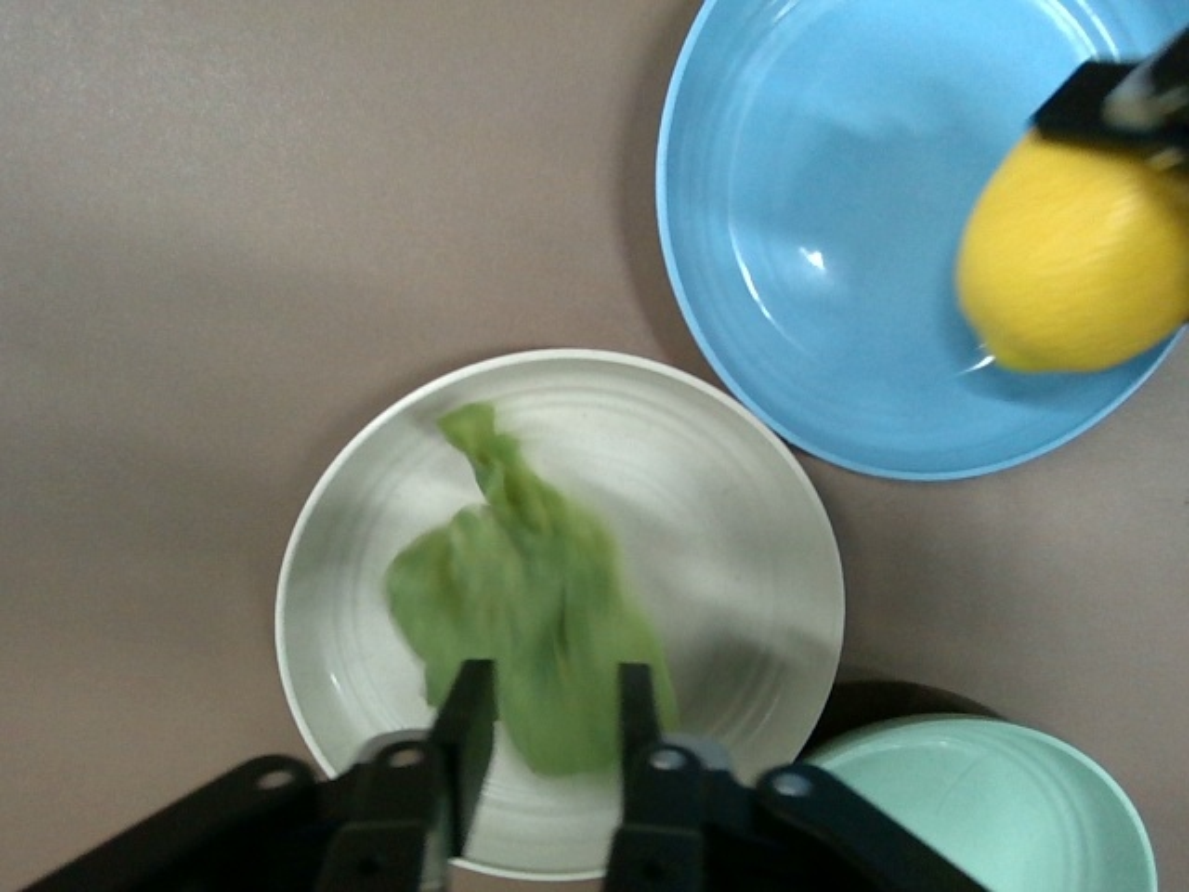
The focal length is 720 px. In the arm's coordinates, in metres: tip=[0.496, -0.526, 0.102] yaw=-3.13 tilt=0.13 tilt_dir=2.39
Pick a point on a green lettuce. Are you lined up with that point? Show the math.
Green lettuce: at (521, 623)
Going straight down, the gripper lands at: (548, 603)
Error right in the image ≈ -0.009 m
Error up in the image ≈ -0.006 m
Image right, in the arm's axes = (cos(yaw), sin(yaw)) = (cos(-3.13), sin(-3.13)) = (-1.000, -0.012)
Image up, in the arm's axes = (-sin(yaw), cos(yaw)) = (0.012, -1.000)
Move = error right × image right + error up × image up = -0.009 × (-1.000, -0.012) + (-0.006) × (0.012, -1.000) = (0.009, 0.006) m
Goal = tip + move = (0.496, -0.526) + (0.009, 0.006) = (0.505, -0.520) m
Distance to move = √(0.009² + 0.006²) = 0.011 m
Lined up (within 0.02 m)? 0.011 < 0.02, so yes
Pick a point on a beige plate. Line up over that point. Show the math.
Beige plate: at (744, 539)
Going straight down, the gripper lands at: (548, 603)
Error right in the image ≈ 0.071 m
Error up in the image ≈ 0.012 m
Image right, in the arm's axes = (cos(yaw), sin(yaw)) = (cos(-3.13), sin(-3.13)) = (-1.000, -0.012)
Image up, in the arm's axes = (-sin(yaw), cos(yaw)) = (0.012, -1.000)
Move = error right × image right + error up × image up = 0.071 × (-1.000, -0.012) + 0.012 × (0.012, -1.000) = (-0.071, -0.013) m
Goal = tip + move = (0.496, -0.526) + (-0.071, -0.013) = (0.425, -0.539) m
Distance to move = √((-0.071)² + (-0.013)²) = 0.072 m
Lined up before the move (within 0.02 m)? 0.072 ≥ 0.02, so no
